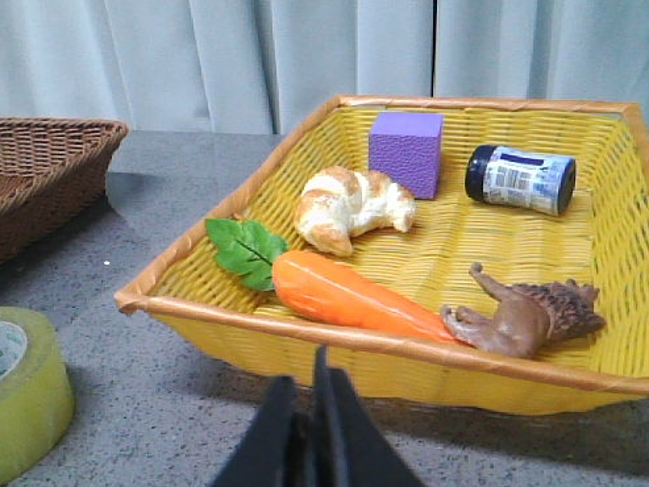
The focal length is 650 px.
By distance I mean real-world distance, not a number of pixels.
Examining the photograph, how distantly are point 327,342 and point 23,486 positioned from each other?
0.571 ft

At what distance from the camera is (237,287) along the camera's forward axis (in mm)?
439

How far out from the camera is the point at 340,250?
0.500 m

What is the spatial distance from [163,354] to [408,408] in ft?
0.537

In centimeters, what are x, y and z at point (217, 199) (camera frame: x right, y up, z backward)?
(-10.7, 4.4, -64.3)

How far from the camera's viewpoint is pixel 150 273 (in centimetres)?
37.8

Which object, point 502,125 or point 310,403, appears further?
point 502,125

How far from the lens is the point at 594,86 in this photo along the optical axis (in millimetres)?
711

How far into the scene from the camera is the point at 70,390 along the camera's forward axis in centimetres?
37.9

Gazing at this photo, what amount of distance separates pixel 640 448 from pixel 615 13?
0.493 meters

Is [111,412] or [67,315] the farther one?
[67,315]

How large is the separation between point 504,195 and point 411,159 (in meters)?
0.083

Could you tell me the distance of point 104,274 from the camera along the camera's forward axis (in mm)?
519

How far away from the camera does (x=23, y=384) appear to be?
0.330 m

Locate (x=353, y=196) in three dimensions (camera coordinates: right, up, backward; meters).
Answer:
(0.023, 0.037, -0.517)

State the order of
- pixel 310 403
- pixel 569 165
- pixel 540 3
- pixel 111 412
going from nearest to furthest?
pixel 310 403
pixel 111 412
pixel 569 165
pixel 540 3

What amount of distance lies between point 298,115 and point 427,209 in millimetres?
287

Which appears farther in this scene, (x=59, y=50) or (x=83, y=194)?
(x=59, y=50)

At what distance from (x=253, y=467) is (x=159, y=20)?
782mm

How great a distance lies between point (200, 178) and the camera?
695 millimetres

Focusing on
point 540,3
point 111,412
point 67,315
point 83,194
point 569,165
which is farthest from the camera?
point 540,3

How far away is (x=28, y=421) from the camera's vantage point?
0.335m

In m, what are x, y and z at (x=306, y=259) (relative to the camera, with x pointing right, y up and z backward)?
(-0.012, -0.011, -0.427)
